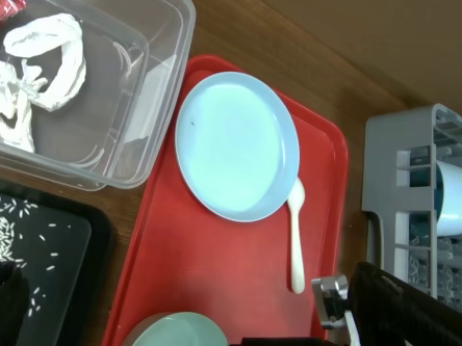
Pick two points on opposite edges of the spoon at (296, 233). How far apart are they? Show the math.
Actual span ≈ 14.9 cm
Opposite edges: (296, 180), (296, 293)
Span in the image = 293 - 180 = 113 px
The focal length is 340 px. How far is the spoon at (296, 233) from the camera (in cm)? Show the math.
Distance = focal length · actual span / span in the image = 340 · 14.9 / 113 = 44.8 cm
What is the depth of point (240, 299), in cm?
40.2
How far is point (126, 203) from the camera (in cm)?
35.4
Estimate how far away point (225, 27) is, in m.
0.450
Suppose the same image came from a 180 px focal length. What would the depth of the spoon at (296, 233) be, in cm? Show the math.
Distance = focal length · actual span / span in the image = 180 · 14.9 / 113 = 23.7 cm
